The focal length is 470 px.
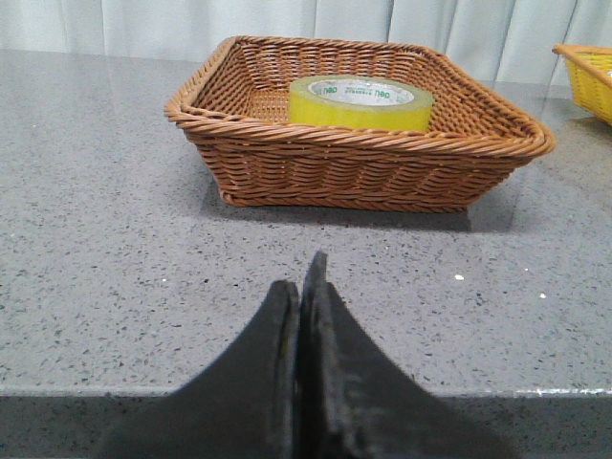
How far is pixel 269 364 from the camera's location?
0.072 metres

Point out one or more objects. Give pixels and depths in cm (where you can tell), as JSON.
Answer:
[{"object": "brown basket", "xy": [354, 163], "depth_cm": 27.9}, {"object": "tape", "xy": [360, 102]}]

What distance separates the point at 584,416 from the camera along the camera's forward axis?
19.5 centimetres

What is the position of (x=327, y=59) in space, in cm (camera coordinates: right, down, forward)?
(2.5, -17.6, 55.8)

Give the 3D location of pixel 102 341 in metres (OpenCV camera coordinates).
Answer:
(-0.086, 0.056, 0.200)

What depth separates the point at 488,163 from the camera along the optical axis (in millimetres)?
275

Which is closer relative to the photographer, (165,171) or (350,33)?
(165,171)

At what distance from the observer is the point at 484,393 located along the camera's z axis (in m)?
0.189

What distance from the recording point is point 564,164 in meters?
0.423

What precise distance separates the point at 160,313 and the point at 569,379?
18.0 centimetres

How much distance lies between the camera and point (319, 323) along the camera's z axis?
0.288ft

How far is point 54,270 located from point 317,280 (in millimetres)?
187

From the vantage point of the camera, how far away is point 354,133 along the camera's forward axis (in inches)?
10.34

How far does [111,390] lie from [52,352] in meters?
0.035

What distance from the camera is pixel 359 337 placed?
0.275 feet

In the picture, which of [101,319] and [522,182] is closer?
[101,319]

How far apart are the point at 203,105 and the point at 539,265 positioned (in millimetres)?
243

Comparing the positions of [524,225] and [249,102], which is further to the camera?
[249,102]
